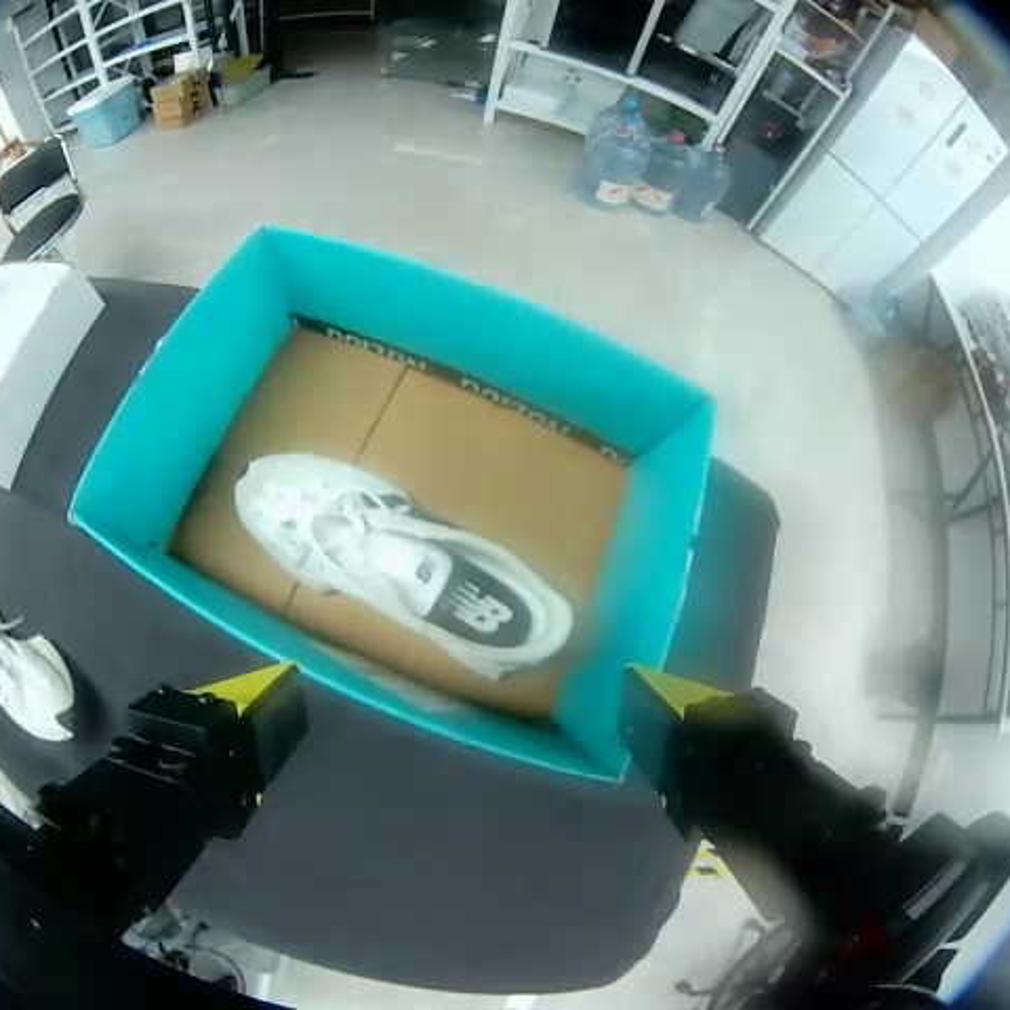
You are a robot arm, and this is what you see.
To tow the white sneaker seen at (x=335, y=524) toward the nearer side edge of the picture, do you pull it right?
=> No
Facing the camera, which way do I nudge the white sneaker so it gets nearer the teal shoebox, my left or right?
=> Left
